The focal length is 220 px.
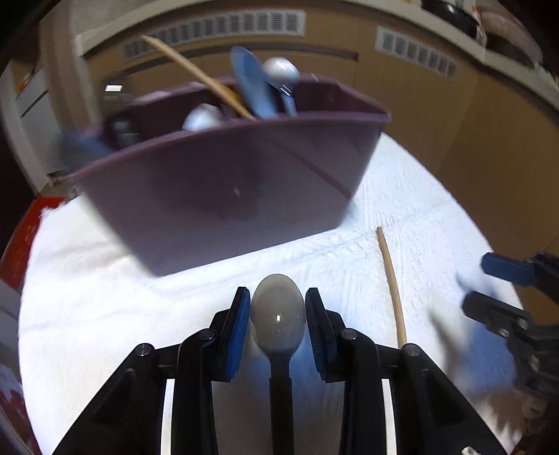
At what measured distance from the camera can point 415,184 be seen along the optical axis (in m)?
0.24

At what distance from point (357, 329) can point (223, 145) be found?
0.14m

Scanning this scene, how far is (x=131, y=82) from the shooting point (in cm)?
47.6

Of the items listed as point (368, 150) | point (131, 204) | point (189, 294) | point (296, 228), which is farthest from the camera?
point (296, 228)

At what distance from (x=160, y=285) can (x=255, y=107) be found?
0.489 ft

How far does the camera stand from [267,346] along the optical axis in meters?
0.10

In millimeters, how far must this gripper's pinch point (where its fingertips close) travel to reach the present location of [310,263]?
49

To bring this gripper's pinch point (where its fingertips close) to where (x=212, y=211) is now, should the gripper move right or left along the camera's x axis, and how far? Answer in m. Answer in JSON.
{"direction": "left", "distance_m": 0.039}

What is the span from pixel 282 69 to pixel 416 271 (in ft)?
0.65

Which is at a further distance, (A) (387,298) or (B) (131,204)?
(A) (387,298)

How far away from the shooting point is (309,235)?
0.18 meters

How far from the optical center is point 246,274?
0.528 ft

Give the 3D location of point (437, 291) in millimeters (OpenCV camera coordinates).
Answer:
(147, 48, 154)

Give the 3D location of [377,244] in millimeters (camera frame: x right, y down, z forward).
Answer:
(90, 6, 182)

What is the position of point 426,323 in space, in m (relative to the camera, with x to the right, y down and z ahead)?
(0.123, 0.071, 0.137)

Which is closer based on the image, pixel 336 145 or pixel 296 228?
pixel 336 145

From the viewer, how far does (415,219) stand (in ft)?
0.67

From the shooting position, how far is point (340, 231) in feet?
0.62

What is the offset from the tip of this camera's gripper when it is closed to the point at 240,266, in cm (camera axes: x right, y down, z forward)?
(-2.9, -1.3, 3.4)

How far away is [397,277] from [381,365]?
0.12 m

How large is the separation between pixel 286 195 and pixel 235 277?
72mm

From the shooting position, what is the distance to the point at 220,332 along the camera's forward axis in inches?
3.13

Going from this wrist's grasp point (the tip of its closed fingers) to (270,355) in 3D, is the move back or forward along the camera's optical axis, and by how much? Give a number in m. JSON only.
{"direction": "back", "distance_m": 0.036}

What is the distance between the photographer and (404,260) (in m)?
0.17

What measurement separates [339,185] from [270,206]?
0.172 ft

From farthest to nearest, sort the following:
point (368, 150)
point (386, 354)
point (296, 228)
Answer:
point (296, 228), point (368, 150), point (386, 354)

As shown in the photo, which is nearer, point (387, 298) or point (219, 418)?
point (219, 418)
